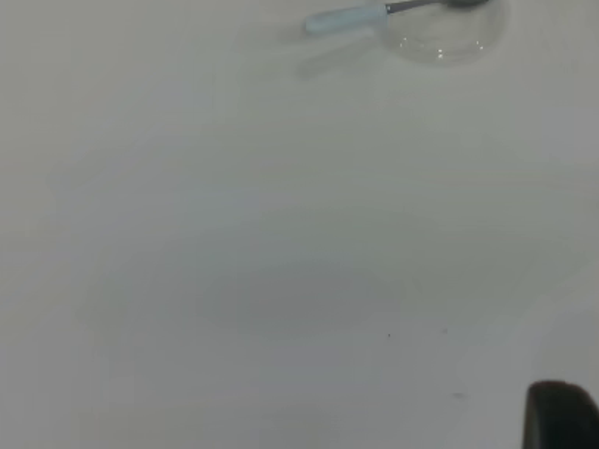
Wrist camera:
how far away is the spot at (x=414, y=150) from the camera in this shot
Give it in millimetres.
536 mm.
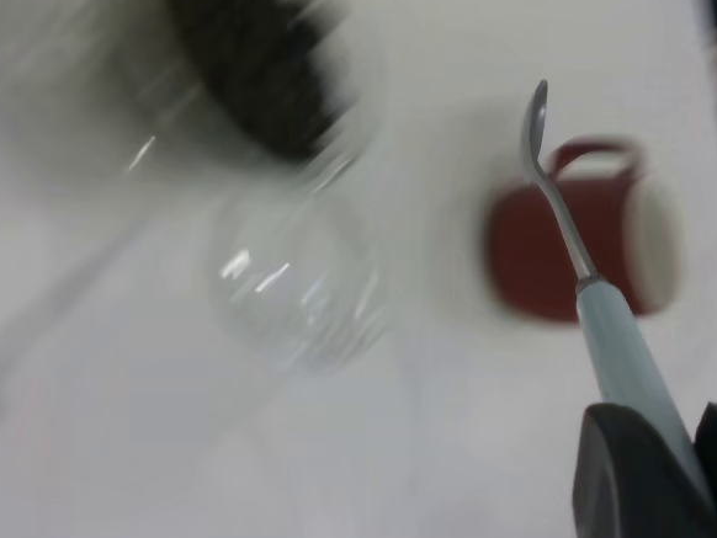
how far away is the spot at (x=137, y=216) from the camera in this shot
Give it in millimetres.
265 mm.
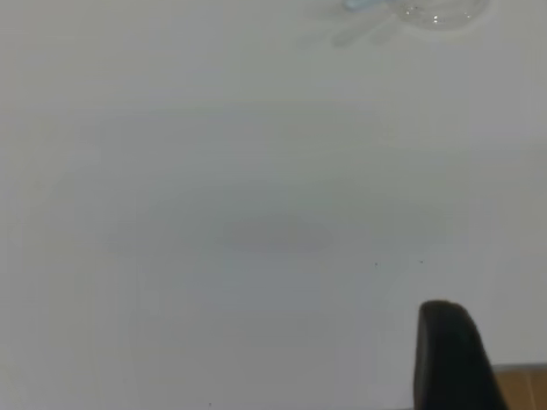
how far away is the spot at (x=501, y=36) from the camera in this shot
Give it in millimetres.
559 mm.
